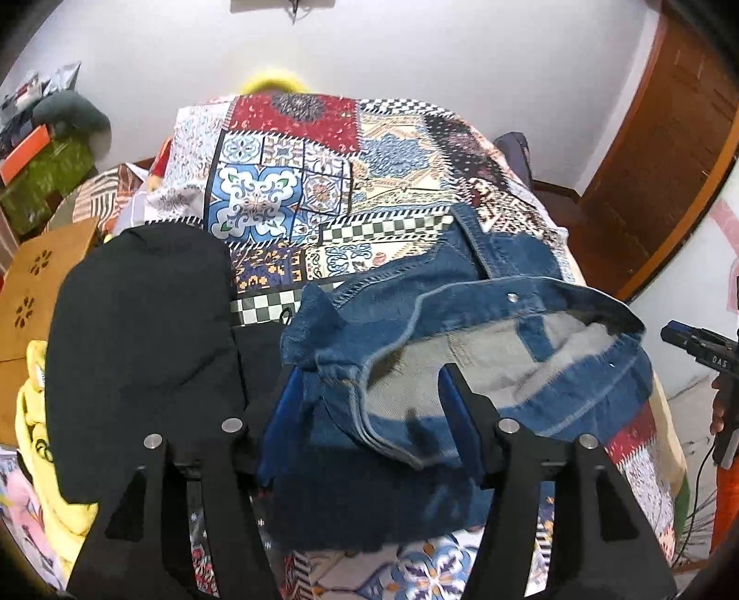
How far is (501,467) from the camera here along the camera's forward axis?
62 millimetres

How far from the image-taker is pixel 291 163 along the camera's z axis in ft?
1.246

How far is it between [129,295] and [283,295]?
0.160 metres

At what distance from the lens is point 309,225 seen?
40.2 cm

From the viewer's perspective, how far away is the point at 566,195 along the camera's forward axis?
1.671 meters

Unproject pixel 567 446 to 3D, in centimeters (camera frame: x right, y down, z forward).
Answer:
(5.9, 4.4, 6.1)

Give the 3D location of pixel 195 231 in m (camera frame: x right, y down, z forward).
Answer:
(-0.178, -0.070, 0.247)

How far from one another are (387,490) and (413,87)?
1.391 m

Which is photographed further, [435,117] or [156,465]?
[435,117]

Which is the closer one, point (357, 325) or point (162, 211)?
point (357, 325)

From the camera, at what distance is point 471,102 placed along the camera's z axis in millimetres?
1090

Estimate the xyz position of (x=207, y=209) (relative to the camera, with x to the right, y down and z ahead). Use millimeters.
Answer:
(-212, -119, 319)

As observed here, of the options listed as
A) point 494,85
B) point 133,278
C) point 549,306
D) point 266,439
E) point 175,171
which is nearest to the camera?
point 266,439

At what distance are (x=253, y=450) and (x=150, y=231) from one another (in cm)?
26.4

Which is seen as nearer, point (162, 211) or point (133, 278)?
point (133, 278)

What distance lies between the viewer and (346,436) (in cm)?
17.2

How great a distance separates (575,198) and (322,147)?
6.969 feet

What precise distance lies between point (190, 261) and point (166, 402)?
13.0 cm

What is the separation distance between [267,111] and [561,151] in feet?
5.994

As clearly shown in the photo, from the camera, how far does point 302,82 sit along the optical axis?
92.1 cm

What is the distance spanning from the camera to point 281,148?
38.1 centimetres

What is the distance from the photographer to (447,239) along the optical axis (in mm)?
286

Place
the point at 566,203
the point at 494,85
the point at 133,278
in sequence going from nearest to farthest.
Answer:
1. the point at 133,278
2. the point at 494,85
3. the point at 566,203
